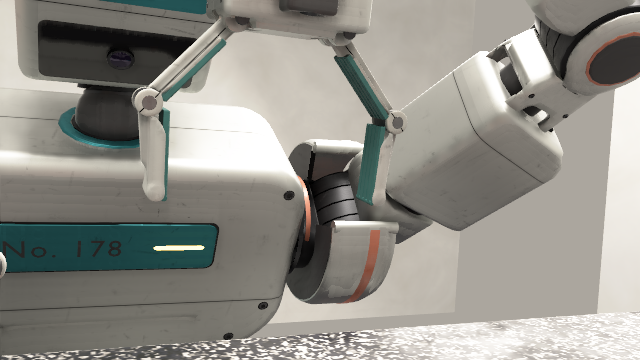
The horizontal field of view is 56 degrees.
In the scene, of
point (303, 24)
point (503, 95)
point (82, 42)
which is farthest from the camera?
point (503, 95)

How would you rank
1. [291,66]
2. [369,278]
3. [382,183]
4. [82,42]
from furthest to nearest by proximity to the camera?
[291,66] > [369,278] > [82,42] > [382,183]

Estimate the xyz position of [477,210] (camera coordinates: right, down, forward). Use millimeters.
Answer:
(180, 35, 687)

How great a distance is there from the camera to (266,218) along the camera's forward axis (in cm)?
63.5

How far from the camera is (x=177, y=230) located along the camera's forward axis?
60.5 cm

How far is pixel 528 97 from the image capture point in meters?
0.566

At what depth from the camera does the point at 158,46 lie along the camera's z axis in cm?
53.9

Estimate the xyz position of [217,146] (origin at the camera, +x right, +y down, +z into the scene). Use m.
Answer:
(-0.107, -0.035, 0.626)

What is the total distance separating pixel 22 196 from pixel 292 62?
3252 mm

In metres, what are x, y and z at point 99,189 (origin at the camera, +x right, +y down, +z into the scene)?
(-0.205, 0.009, 0.558)

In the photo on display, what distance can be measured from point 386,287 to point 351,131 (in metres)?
1.083

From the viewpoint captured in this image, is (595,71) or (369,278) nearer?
(595,71)

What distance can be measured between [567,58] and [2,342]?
0.615m

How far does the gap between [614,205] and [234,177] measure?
93.70 inches

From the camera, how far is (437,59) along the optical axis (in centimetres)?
408.8

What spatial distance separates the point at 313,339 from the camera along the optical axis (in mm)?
561

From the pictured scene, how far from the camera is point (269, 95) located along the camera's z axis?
144.20 inches

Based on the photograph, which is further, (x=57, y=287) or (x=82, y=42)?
(x=57, y=287)

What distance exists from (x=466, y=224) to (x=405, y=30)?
3457 mm

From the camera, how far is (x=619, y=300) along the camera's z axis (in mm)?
2524

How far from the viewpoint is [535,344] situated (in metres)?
0.583

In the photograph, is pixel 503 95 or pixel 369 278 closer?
pixel 503 95

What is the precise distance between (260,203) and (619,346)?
38.4 cm
